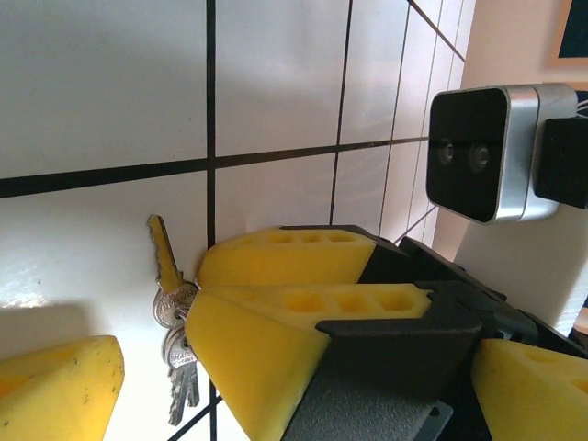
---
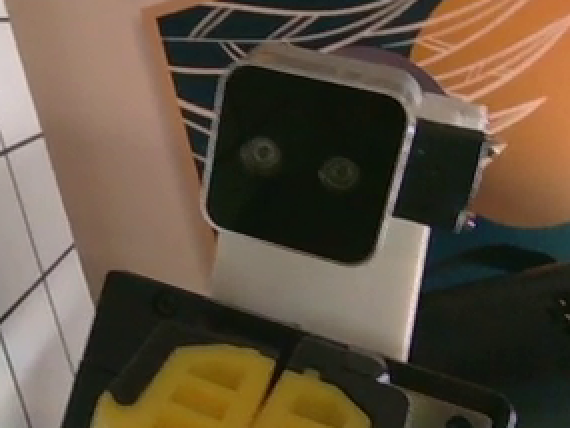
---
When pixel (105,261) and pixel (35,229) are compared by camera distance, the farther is pixel (105,261).
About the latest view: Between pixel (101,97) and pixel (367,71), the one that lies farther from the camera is pixel (101,97).
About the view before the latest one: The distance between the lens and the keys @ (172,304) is 0.118 m.
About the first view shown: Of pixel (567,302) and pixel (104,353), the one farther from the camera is pixel (567,302).
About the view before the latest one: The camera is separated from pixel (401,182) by 0.337 m.
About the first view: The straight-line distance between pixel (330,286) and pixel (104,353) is 0.059 m.
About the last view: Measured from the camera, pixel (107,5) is 0.683 m away.
